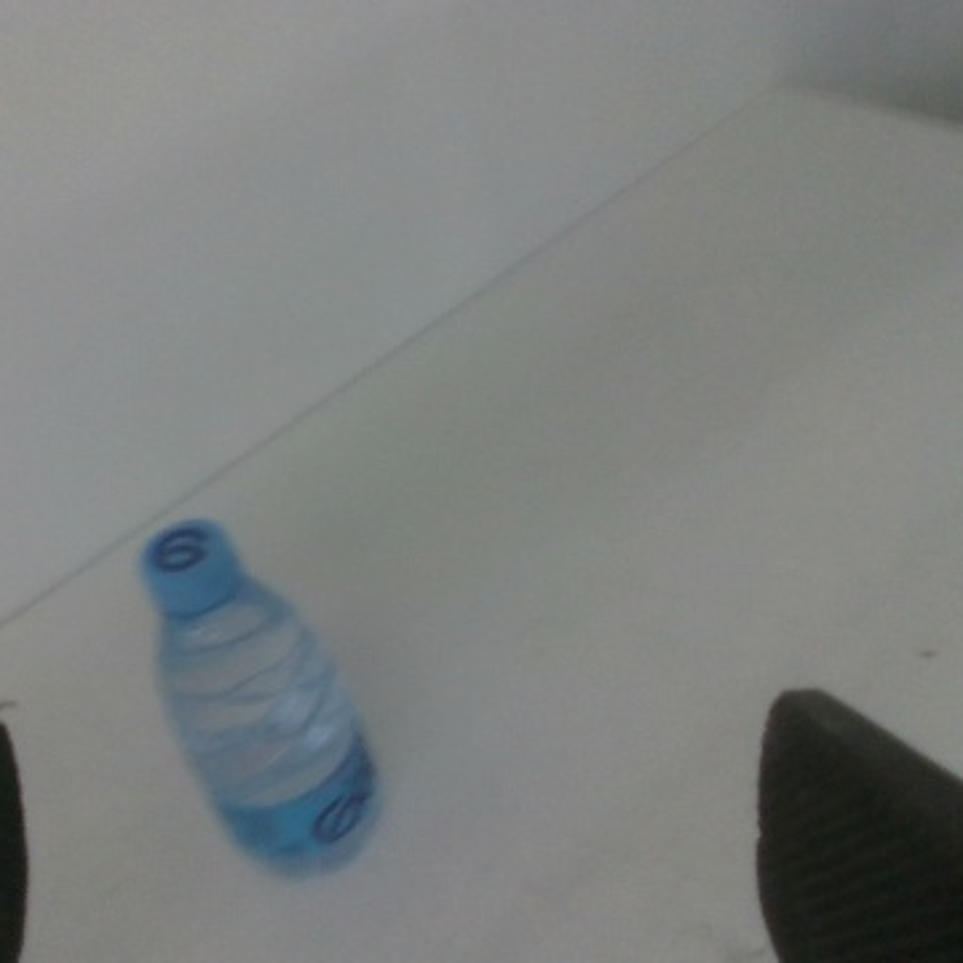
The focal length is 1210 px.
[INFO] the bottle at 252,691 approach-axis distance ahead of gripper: 25 centimetres
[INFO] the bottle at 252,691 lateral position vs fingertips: left 4 centimetres
